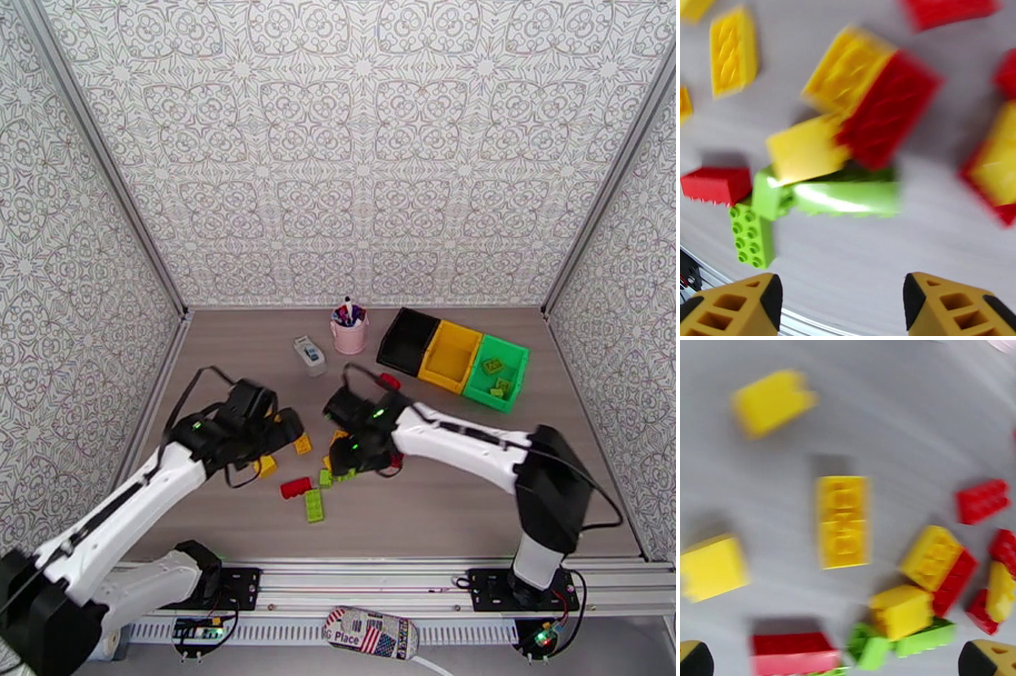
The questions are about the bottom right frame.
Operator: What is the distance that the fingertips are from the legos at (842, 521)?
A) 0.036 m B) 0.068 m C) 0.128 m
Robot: C
